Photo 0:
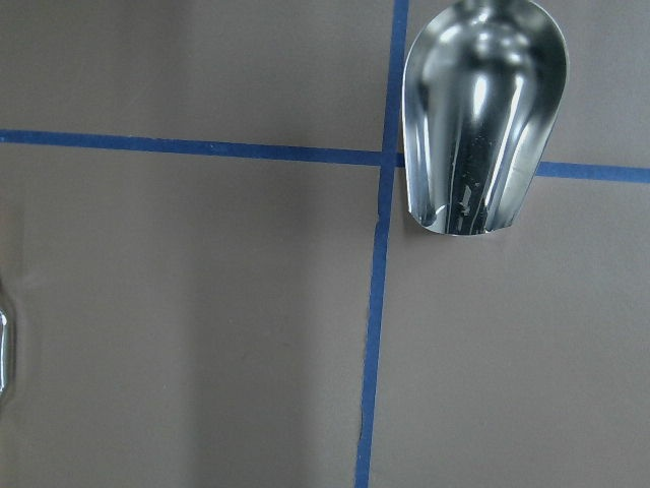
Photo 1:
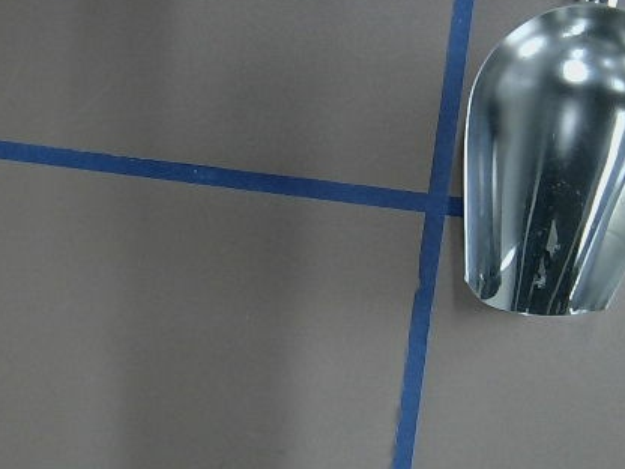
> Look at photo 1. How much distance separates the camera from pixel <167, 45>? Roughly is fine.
37 cm
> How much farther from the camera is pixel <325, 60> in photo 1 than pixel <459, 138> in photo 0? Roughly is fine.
6 cm
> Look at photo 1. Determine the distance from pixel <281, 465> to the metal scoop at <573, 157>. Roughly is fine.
21 cm
